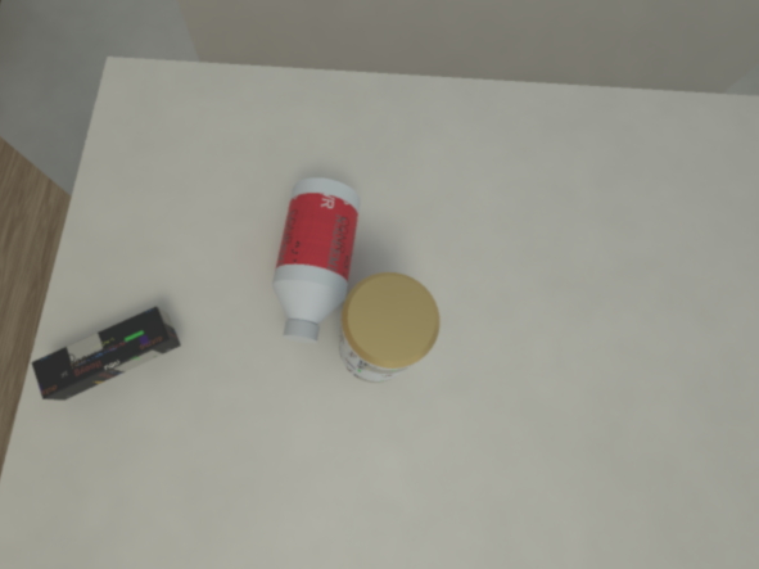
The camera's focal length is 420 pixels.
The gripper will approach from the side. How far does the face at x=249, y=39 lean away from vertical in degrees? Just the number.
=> 0
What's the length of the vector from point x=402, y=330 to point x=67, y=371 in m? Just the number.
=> 0.282
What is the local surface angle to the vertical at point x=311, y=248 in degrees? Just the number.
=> 88
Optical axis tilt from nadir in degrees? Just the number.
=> 19
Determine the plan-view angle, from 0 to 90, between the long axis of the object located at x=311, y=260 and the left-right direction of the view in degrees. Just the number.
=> 83
